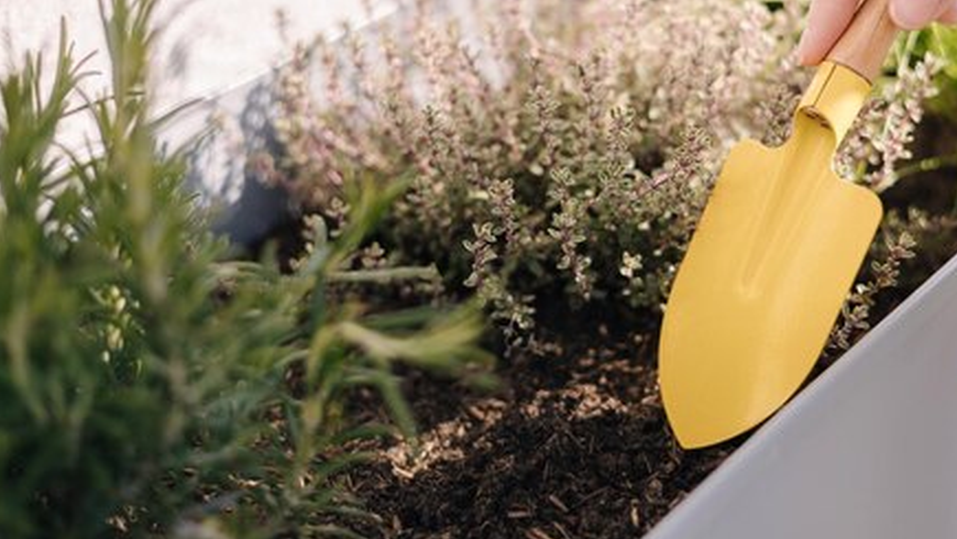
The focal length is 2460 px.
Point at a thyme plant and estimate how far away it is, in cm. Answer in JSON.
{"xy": [557, 122], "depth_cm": 84.0}
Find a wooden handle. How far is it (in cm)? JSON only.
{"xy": [872, 9], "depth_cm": 79.0}
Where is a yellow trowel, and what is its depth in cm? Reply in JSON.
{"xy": [782, 238], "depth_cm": 80.2}
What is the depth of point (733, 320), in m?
0.79
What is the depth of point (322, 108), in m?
0.90
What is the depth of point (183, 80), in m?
0.87
